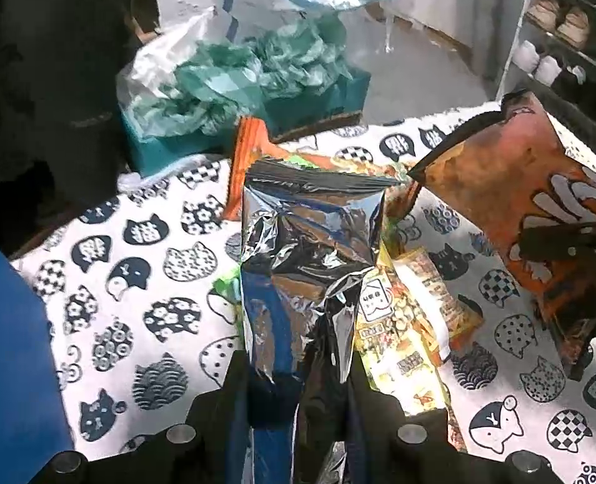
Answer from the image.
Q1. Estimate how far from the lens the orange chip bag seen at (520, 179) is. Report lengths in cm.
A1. 18.1cm.

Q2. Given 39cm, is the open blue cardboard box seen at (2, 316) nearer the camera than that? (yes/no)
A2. Yes.

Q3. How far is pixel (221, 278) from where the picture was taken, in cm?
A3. 27.9cm.

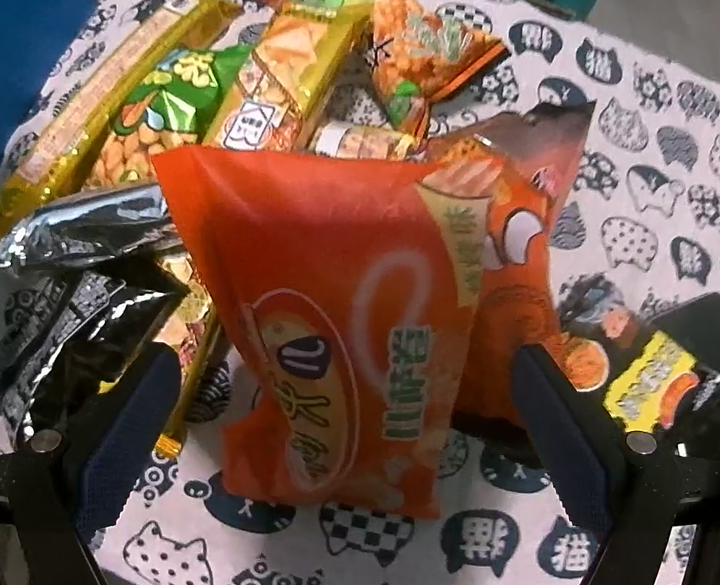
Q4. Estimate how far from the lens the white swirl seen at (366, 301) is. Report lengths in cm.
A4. 11.7cm.

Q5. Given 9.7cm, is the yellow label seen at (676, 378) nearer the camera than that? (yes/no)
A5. No.

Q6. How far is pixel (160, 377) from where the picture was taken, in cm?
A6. 10.0cm.

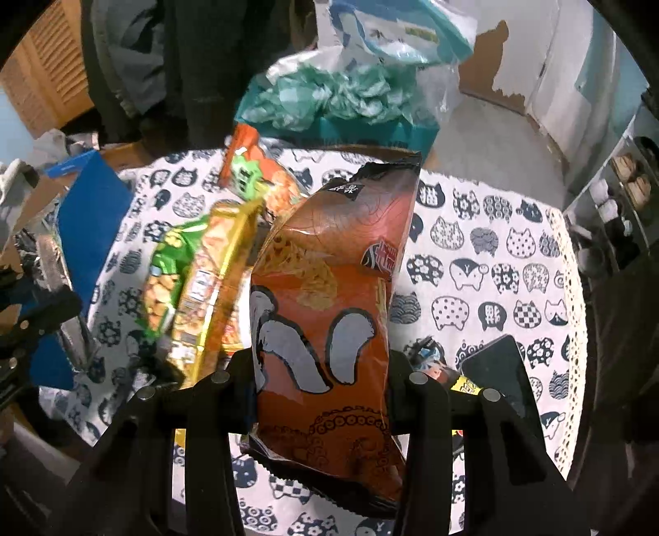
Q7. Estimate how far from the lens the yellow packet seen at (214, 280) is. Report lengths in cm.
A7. 17.9cm.

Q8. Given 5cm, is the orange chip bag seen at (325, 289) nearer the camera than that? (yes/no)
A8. No.

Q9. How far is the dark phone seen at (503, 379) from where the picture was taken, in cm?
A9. 18.1cm.

